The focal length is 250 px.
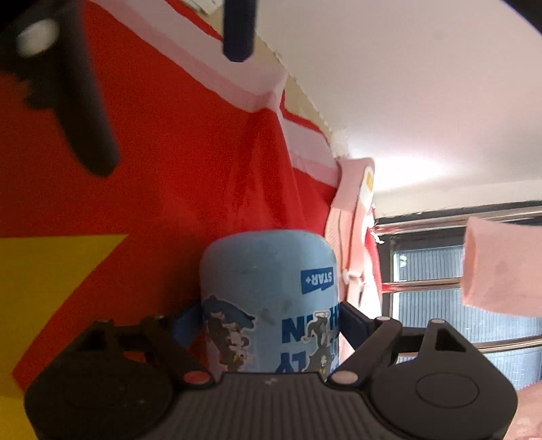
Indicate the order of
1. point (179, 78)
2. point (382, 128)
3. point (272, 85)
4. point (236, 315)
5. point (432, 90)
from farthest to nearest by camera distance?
point (382, 128) > point (432, 90) > point (272, 85) > point (179, 78) > point (236, 315)

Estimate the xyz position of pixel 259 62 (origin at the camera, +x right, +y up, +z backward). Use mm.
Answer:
(-16, 218, -242)

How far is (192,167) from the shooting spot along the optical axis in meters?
0.157

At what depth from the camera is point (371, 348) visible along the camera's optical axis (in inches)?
2.72

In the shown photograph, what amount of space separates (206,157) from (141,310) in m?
0.110

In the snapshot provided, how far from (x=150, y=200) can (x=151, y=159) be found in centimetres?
2.6

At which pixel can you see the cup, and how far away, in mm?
(267, 298), 85 mm

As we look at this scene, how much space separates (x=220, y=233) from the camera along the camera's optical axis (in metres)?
0.172

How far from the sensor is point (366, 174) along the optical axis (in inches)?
14.43

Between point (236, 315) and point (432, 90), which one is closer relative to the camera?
point (236, 315)

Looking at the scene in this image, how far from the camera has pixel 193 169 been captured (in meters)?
0.158

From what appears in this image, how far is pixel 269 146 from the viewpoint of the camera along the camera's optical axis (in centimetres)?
20.0

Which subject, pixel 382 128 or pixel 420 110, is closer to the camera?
pixel 420 110

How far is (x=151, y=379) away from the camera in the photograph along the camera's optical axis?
0.050 metres

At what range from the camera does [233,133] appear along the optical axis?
189 mm

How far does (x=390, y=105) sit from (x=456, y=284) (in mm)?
352

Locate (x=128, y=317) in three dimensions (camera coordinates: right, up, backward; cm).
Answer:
(-7.7, -3.9, -11.3)

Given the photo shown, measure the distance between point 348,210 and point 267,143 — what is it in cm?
17.8
